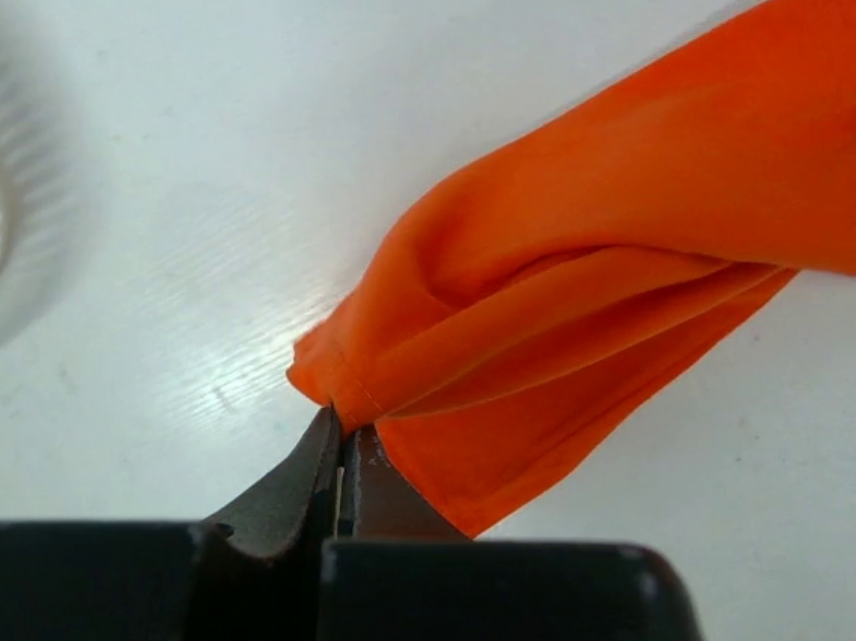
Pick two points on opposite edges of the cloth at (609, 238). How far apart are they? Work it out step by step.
Actual size ≈ 13.4 cm
Edges: (535, 131), (695, 361)
Size in pixels = √((695 − 535)² + (361 − 131)²) = 280 px
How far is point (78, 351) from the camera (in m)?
0.314
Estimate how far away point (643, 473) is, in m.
0.293
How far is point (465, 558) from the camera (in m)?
0.033
